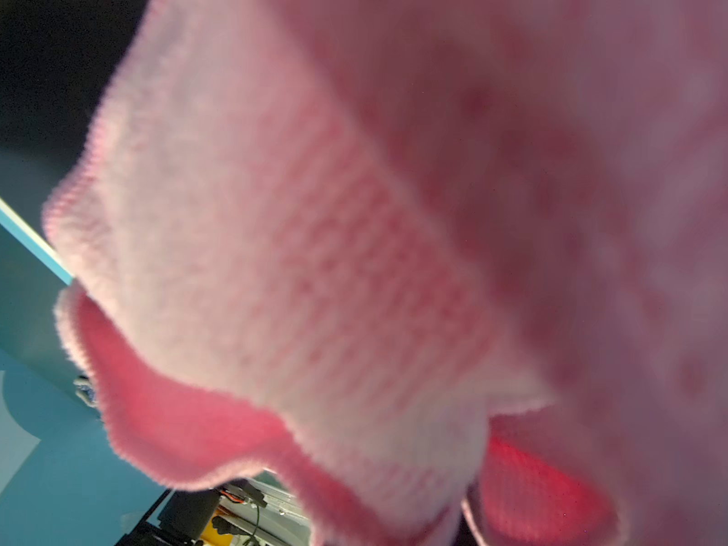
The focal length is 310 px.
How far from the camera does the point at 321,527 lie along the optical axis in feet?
0.22

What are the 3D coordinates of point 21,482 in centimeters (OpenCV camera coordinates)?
(-56.4, 32.3, 55.1)

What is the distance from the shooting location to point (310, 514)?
0.219 feet

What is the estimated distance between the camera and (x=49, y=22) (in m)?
0.08

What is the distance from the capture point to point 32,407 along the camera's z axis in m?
0.56

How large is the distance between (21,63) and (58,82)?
0.41 inches

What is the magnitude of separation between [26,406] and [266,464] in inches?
29.08

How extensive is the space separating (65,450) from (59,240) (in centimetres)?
76.0

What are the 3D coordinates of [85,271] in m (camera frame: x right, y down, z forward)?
(-0.055, 0.000, 0.065)

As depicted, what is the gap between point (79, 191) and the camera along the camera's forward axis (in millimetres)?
65

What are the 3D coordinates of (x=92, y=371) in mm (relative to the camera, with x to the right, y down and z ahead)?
(-57, 19, 69)

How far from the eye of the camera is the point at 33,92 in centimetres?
9.2

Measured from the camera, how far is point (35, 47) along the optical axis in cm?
8.2

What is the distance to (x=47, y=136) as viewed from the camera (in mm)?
103

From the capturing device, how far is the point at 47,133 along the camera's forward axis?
102mm
